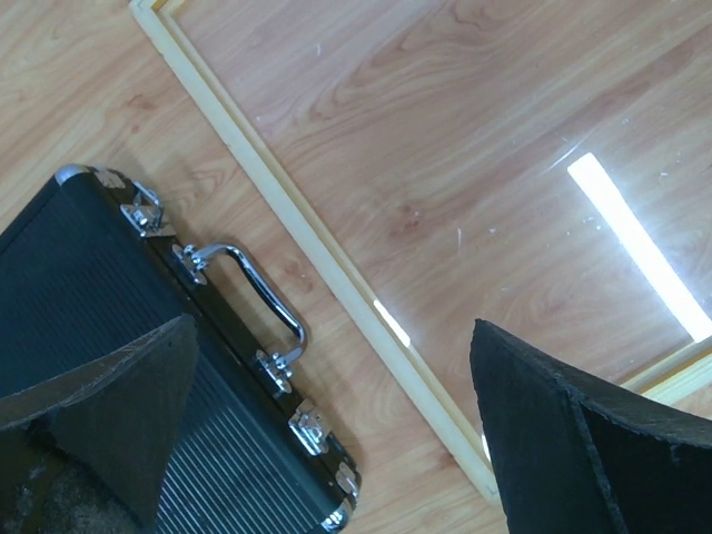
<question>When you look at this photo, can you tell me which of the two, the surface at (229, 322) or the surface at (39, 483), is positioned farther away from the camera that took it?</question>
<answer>I think the surface at (229, 322).</answer>
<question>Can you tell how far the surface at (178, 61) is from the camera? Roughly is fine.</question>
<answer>About 35 centimeters from the camera.</answer>
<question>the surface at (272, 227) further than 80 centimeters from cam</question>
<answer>No</answer>
